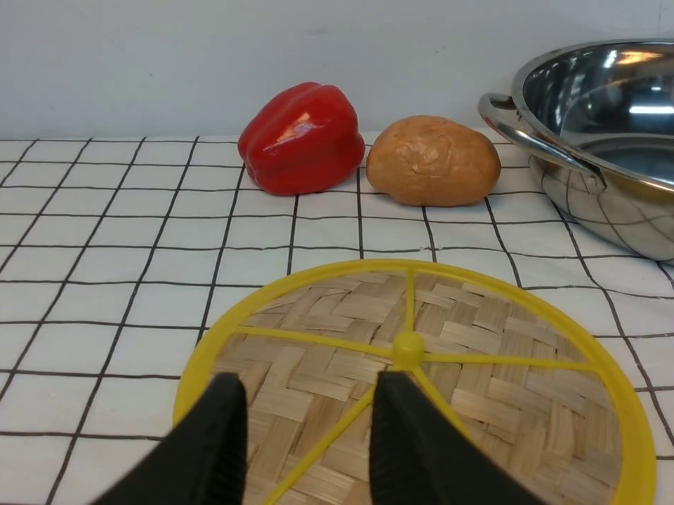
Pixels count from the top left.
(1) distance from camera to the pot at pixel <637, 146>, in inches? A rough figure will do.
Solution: 20in
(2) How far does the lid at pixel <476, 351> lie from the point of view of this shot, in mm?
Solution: 326mm
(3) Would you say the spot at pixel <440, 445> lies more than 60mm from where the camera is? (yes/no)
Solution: yes
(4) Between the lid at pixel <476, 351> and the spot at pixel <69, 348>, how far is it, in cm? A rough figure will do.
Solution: 22cm
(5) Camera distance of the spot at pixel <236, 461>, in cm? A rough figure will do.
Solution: 10cm
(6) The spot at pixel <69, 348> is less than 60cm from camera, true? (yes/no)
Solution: yes
